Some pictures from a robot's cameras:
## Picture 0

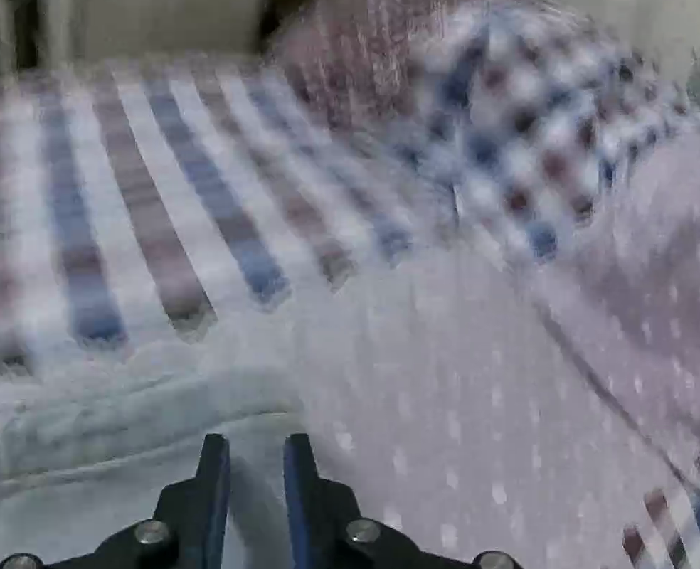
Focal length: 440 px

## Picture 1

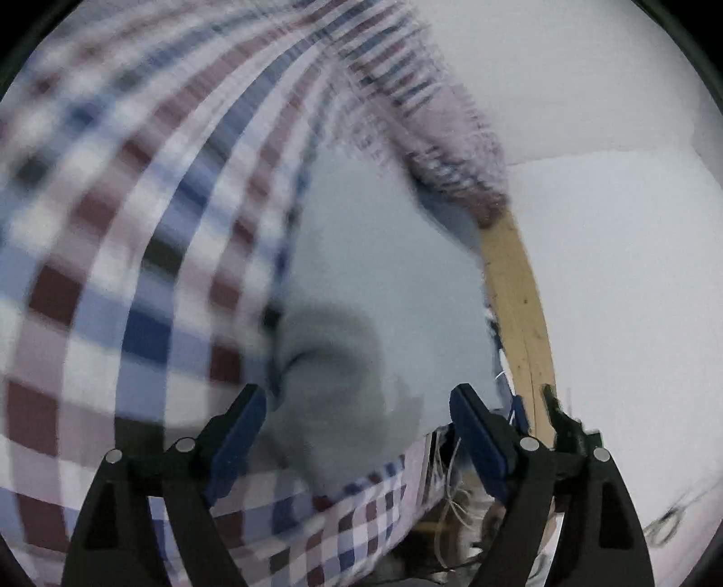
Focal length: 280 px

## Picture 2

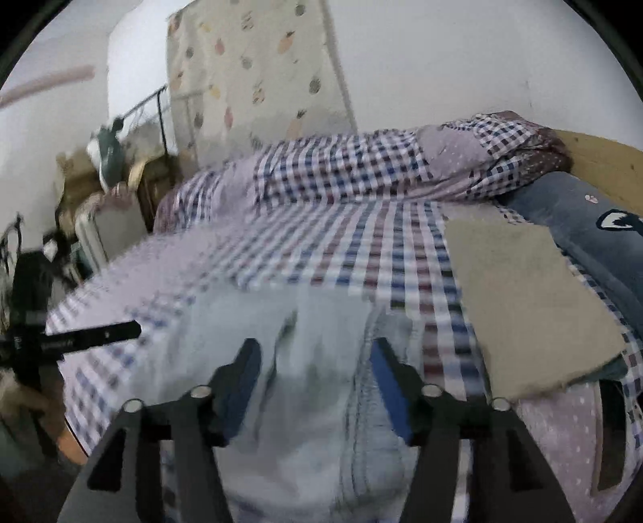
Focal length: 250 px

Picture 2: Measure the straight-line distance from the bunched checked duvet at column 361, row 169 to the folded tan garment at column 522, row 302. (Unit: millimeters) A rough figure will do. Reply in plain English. I'd say 691 mm.
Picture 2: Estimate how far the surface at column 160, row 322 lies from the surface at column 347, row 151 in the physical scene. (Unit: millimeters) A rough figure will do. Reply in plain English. About 795 mm.
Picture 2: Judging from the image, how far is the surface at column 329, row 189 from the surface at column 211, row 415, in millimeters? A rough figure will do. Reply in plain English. Looks like 877 mm.
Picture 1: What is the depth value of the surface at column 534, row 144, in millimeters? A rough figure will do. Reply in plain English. It's roughly 1048 mm from the lens.
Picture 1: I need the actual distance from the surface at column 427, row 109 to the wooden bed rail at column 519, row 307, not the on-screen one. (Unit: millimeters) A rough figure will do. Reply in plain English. Close to 789 mm.
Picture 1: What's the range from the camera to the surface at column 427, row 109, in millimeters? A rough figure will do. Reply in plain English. About 572 mm from the camera.
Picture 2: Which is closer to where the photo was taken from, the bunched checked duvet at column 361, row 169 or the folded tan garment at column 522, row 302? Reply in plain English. Looks like the folded tan garment.
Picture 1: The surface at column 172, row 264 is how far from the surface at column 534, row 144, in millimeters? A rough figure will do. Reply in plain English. ~1642 mm
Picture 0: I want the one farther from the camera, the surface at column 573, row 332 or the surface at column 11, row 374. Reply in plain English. That's the surface at column 573, row 332.
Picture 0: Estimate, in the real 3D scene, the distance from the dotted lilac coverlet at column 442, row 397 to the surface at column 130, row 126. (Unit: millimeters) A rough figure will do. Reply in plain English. Approximately 302 mm.
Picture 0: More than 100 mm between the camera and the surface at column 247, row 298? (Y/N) Y
